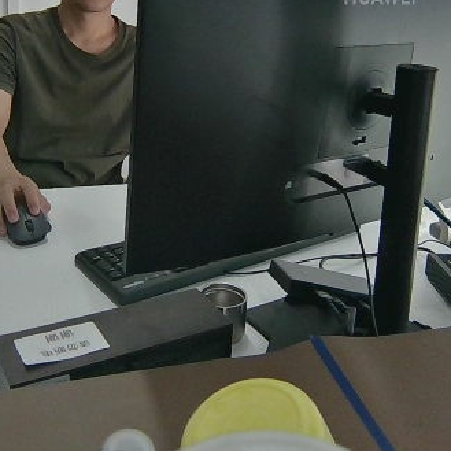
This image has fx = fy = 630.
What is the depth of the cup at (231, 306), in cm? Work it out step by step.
True size ≈ 6.1 cm
Opposite edges: (217, 282), (244, 328)
Apparent size = √((244 − 217)² + (328 − 282)²) = 53 px
Depth = focal length × true size / apparent size = 630 × 6.1 / 53 = 72.5 cm
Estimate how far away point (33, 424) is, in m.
0.46
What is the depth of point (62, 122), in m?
1.46
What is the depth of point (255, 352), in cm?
71.8
